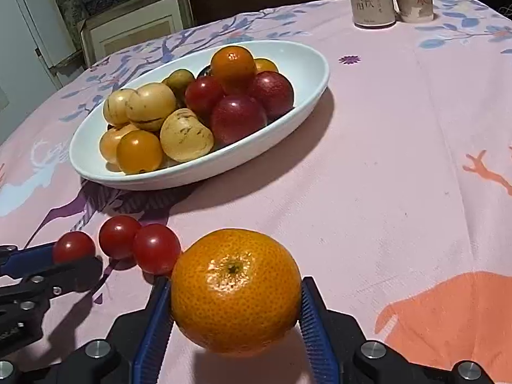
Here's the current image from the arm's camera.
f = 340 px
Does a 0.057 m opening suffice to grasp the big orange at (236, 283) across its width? Yes
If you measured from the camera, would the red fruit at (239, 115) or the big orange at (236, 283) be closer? The big orange
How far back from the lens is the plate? 0.303 m
